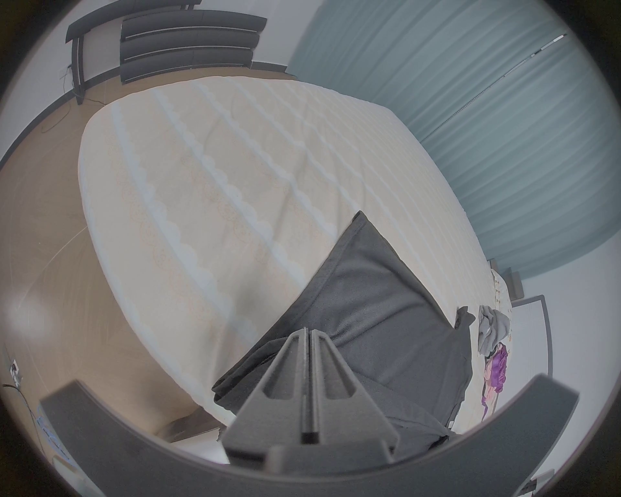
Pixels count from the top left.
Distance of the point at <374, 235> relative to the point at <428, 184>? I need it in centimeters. 54.8cm
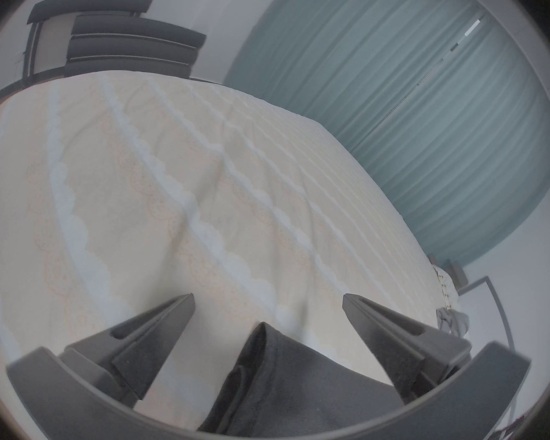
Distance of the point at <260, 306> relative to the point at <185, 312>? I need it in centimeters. 5.1cm
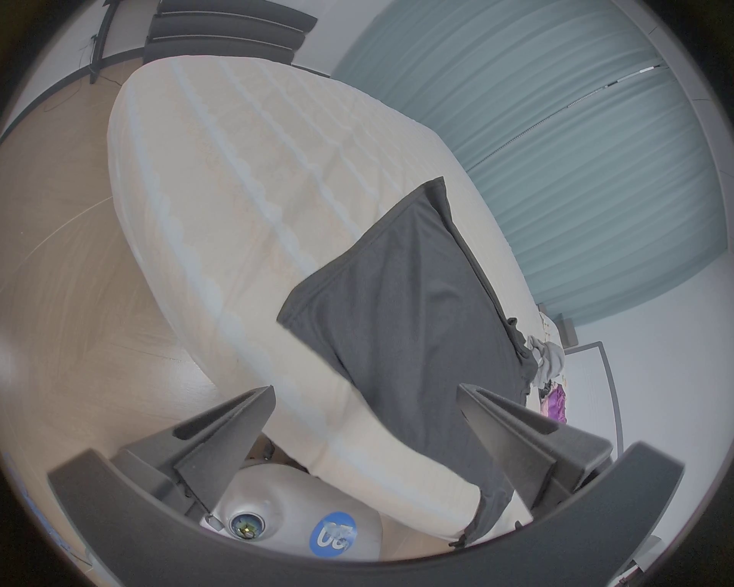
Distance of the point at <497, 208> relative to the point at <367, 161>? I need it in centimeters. 148.7cm
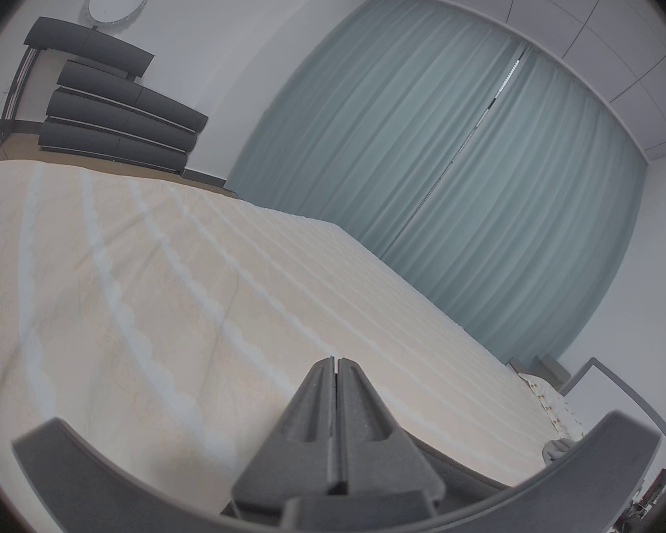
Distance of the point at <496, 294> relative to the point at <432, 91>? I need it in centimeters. 152.8cm
